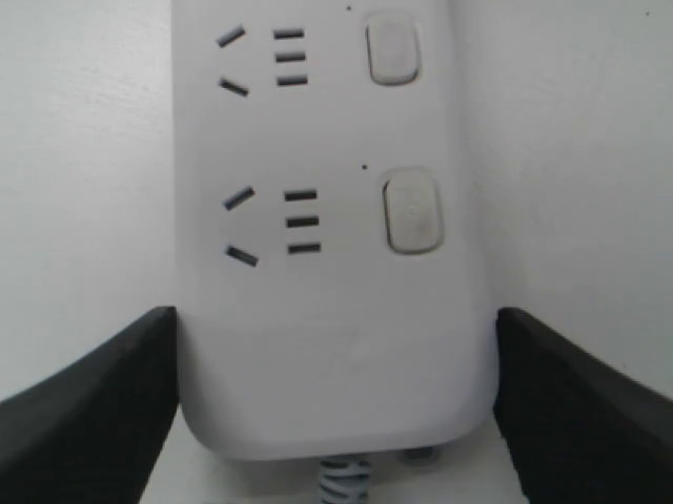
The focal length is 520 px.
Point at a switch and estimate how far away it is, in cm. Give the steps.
Pixel: (410, 193)
Endpoints: (408, 170), (418, 254)
Apparent size = √((418 − 408)² + (254 − 170)²) = 85 px
Actual size ≈ 1.8 cm
Depth = focal length × actual size / apparent size = 520 × 1.8 / 85 = 11.0 cm
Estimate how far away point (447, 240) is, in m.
0.111
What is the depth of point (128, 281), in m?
0.145
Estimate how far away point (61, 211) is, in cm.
15.0
